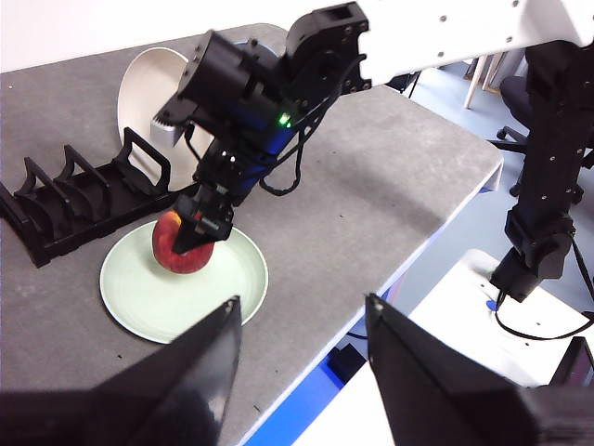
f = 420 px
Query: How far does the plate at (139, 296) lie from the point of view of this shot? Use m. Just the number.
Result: 0.511
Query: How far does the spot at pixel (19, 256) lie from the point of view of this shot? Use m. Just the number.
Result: 0.518
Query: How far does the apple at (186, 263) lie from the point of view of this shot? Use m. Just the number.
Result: 0.493
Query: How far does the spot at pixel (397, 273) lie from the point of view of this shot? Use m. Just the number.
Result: 0.647
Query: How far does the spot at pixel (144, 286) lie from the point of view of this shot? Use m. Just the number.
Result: 0.521
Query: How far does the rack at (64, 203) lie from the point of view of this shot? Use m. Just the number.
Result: 0.504
